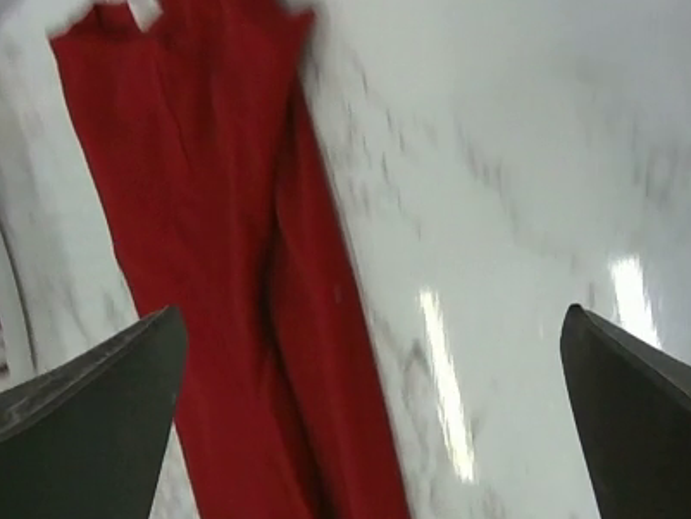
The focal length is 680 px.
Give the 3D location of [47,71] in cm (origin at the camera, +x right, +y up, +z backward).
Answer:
(-23.9, 15.1, -54.4)

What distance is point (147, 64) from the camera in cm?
42.2

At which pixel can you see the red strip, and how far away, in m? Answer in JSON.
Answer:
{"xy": [230, 214], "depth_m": 0.373}

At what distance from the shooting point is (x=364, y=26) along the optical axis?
0.31 meters

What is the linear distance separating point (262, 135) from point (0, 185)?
16.30 inches

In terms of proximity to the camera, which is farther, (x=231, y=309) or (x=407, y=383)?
(x=231, y=309)

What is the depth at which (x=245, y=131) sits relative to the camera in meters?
0.35

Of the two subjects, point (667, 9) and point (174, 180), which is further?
point (174, 180)

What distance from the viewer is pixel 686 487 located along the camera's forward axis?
90 millimetres

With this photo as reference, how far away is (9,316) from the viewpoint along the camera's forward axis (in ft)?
2.07

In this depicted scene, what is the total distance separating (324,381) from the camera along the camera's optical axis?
0.36 m

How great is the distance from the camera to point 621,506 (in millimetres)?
116

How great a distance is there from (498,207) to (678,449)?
0.20m

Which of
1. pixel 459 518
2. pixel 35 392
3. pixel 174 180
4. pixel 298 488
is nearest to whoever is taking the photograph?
pixel 35 392

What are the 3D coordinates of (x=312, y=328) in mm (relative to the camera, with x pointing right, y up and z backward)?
(-17, -36, -357)

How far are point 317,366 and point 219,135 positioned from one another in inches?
5.39

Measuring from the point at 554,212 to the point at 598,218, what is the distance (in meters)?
0.02

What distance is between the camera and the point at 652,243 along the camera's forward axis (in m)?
0.24
